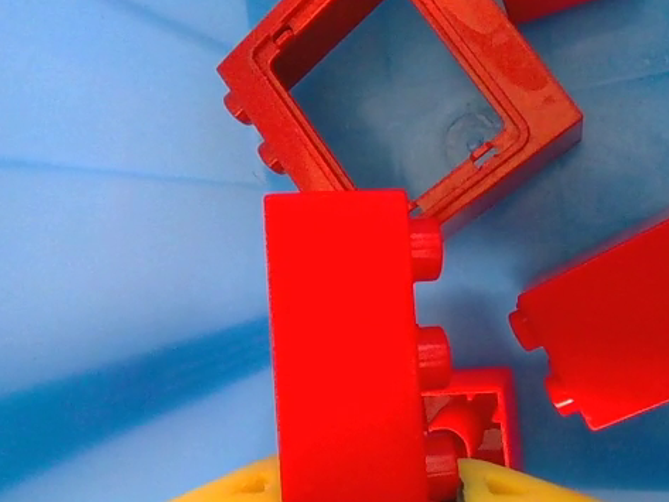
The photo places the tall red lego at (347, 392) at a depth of 69 mm.
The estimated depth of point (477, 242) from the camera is 146 mm.
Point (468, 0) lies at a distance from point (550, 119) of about 30 mm.
